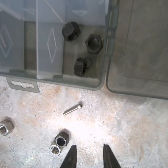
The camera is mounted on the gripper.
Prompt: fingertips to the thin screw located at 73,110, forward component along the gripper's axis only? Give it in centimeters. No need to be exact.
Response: 7

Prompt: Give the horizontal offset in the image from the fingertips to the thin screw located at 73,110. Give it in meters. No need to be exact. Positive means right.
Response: -0.03

